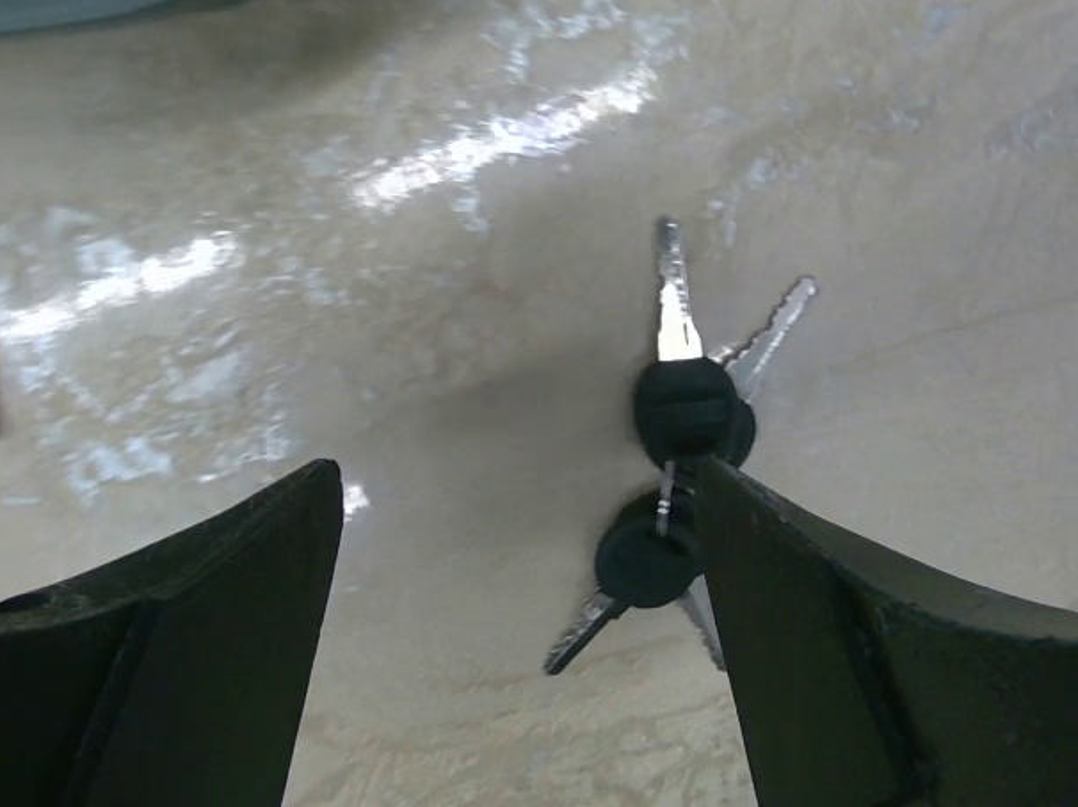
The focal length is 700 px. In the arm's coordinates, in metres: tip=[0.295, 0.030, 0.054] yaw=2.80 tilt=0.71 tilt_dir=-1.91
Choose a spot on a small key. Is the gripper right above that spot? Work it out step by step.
Small key: at (648, 567)
Where the gripper would land: (518, 431)
Error right in the picture ≈ 0.035 m
Error up in the picture ≈ -0.035 m
Picture right, in the arm's axes = (cos(yaw), sin(yaw)) = (cos(2.80), sin(2.80)) = (-0.942, 0.335)
Picture up, in the arm's axes = (-sin(yaw), cos(yaw)) = (-0.335, -0.942)
Move = error right × picture right + error up × picture up = 0.035 × (-0.942, 0.335) + (-0.035) × (-0.335, -0.942) = (-0.021, 0.045) m
Target = tip + move = (0.295, 0.030) + (-0.021, 0.045) = (0.274, 0.075) m
Distance to move = √((-0.021)² + 0.045²) = 0.050 m
Lined up (within 0.02 m)? 0.050 ≥ 0.02, so no
